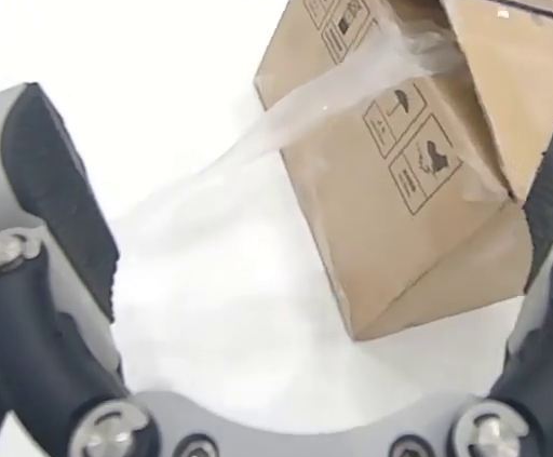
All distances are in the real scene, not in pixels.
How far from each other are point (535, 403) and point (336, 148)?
0.278m

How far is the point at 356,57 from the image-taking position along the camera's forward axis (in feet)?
0.881

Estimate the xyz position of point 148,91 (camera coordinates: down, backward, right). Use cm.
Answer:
(-10.7, -40.2, -10.2)

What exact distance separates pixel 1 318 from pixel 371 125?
253 millimetres

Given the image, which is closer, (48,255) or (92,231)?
(48,255)

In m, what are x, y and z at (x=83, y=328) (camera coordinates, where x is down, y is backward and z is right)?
(0.015, -0.089, -0.030)

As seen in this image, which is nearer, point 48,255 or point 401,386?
point 48,255

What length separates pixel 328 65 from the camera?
13.29 inches

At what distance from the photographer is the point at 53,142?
0.105 meters

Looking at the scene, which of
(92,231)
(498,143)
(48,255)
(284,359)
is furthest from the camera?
(284,359)

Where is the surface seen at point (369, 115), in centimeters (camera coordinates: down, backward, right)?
(-6.7, -30.3, 5.7)

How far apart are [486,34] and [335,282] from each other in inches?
7.32

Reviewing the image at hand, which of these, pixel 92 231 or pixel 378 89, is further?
pixel 378 89

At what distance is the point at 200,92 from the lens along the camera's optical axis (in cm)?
42.1

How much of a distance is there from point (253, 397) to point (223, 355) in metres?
0.027

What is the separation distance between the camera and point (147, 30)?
0.436 metres

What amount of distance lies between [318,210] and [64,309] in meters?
0.292

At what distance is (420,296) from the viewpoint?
0.318 metres

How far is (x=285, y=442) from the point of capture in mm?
68

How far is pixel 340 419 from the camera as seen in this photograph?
32.6cm

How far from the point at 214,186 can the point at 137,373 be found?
13.5 centimetres

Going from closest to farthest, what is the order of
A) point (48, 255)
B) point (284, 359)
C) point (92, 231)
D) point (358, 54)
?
point (48, 255) → point (92, 231) → point (358, 54) → point (284, 359)

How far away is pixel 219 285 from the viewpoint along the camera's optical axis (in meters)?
0.342
